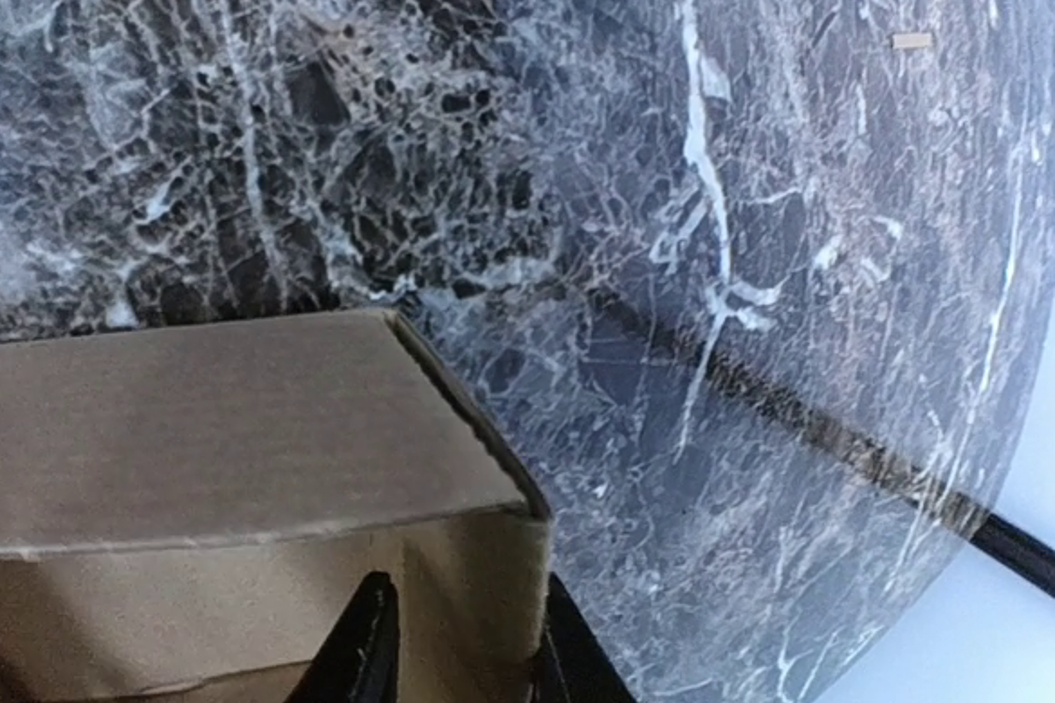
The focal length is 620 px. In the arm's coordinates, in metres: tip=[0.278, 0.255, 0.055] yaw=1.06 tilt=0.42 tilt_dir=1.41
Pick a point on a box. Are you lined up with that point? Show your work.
Box: pixel (146, 516)
Where the gripper would land: (463, 597)
Error right in the image ≈ -0.042 m
Error up in the image ≈ 0.037 m
Image right, in the arm's axes = (cos(yaw), sin(yaw)) = (cos(1.06), sin(1.06)) = (0.489, 0.872)
Image up, in the arm's axes = (-sin(yaw), cos(yaw)) = (-0.872, 0.489)
Move = error right × image right + error up × image up = -0.042 × (0.489, 0.872) + 0.037 × (-0.872, 0.489) = (-0.053, -0.019) m
Goal = tip + move = (0.278, 0.255) + (-0.053, -0.019) = (0.225, 0.236) m
Length of the move = √((-0.053)² + (-0.019)²) = 0.056 m
Lined up (within 0.02 m)? 0.056 ≥ 0.02, so no
